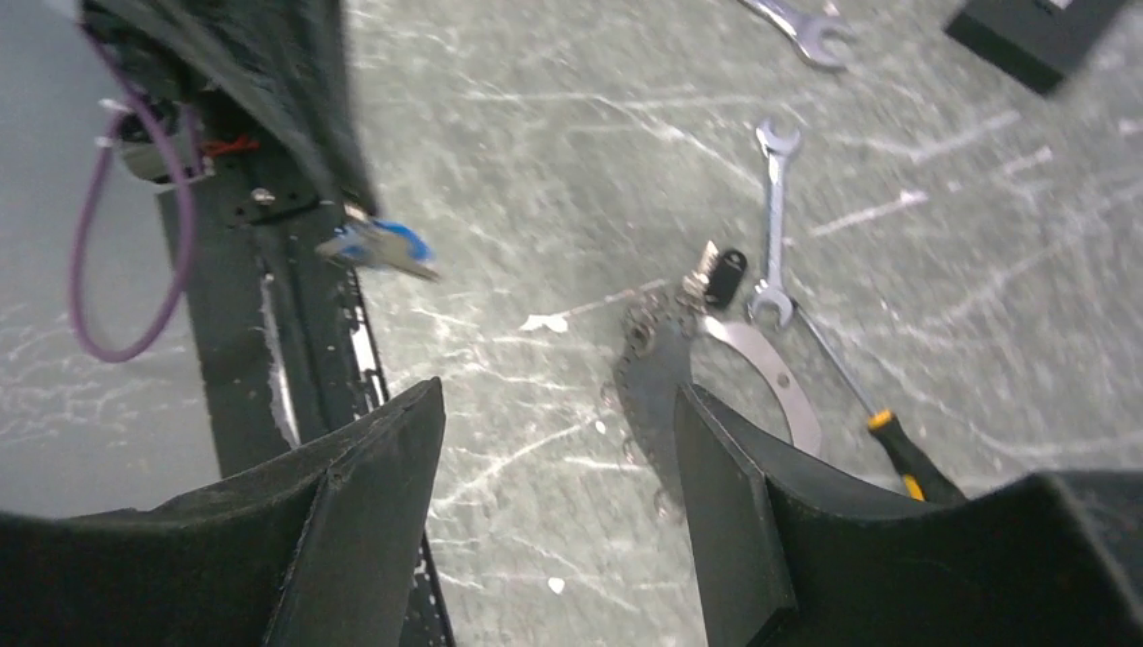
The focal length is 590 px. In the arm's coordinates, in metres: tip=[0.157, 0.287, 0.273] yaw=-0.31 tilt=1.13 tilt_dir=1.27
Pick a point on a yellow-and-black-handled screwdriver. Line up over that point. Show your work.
Yellow-and-black-handled screwdriver: pixel (930, 485)
Going straight down, the gripper lands at: (579, 448)
Offset right in the picture ≈ 0.227 m
Offset up in the picture ≈ -0.025 m
Picture right, in the arm's axes = (cos(yaw), sin(yaw)) = (cos(-0.31), sin(-0.31)) = (0.952, -0.305)
Picture up, in the arm's axes = (-sin(yaw), cos(yaw)) = (0.305, 0.952)
Move = offset right × picture right + offset up × picture up = 0.227 × (0.952, -0.305) + (-0.025) × (0.305, 0.952) = (0.208, -0.093) m
New position = tip + move = (0.157, 0.287) + (0.208, -0.093) = (0.365, 0.194) m
Length of the move = √(0.208² + (-0.093)²) = 0.228 m
Lined up before moving (within 0.02 m)? 0.228 ≥ 0.02, so no
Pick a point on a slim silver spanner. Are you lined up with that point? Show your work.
Slim silver spanner: pixel (779, 148)
Going straight down, the gripper lands at: (579, 448)
Offset right in the picture ≈ 0.155 m
Offset up in the picture ≈ 0.227 m
Picture right, in the arm's axes = (cos(yaw), sin(yaw)) = (cos(-0.31), sin(-0.31)) = (0.952, -0.305)
Picture up, in the arm's axes = (-sin(yaw), cos(yaw)) = (0.305, 0.952)
Move = offset right × picture right + offset up × picture up = 0.155 × (0.952, -0.305) + 0.227 × (0.305, 0.952) = (0.217, 0.169) m
New position = tip + move = (0.157, 0.287) + (0.217, 0.169) = (0.374, 0.456) m
Length of the move = √(0.217² + 0.169²) = 0.275 m
Lined up (within 0.02 m)? 0.275 ≥ 0.02, so no
